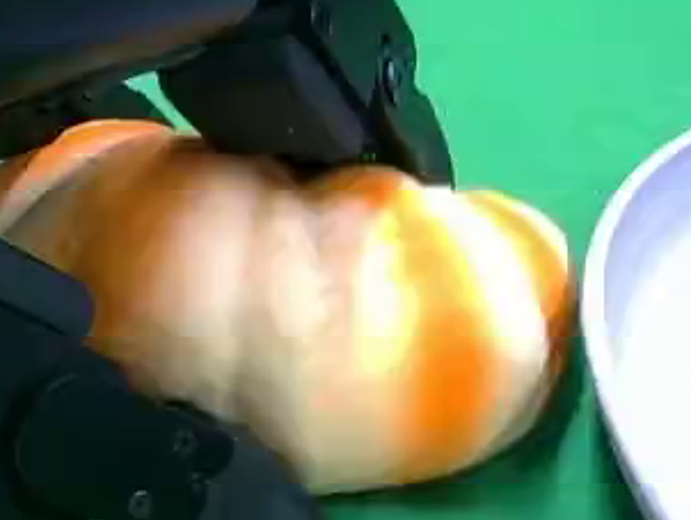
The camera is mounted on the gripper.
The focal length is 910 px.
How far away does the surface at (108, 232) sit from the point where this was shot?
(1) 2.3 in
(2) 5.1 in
(2)
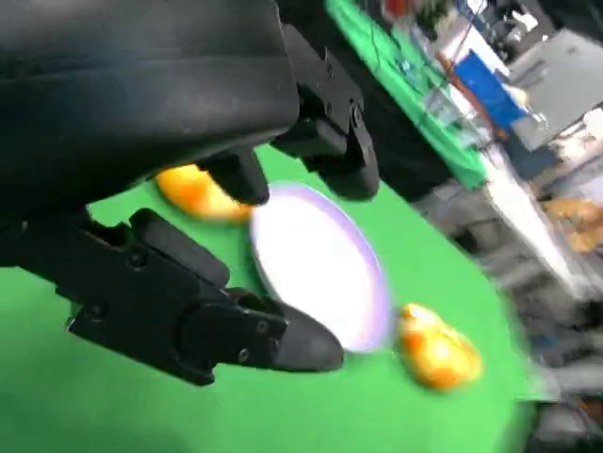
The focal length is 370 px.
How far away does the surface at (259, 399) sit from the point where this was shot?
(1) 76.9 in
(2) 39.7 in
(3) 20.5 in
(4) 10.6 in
(4)
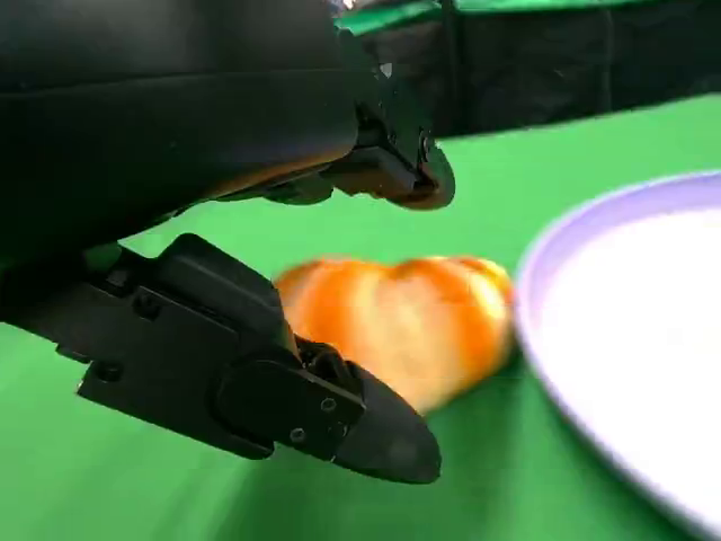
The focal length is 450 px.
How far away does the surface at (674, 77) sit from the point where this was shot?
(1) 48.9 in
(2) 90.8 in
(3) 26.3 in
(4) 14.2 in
(3)
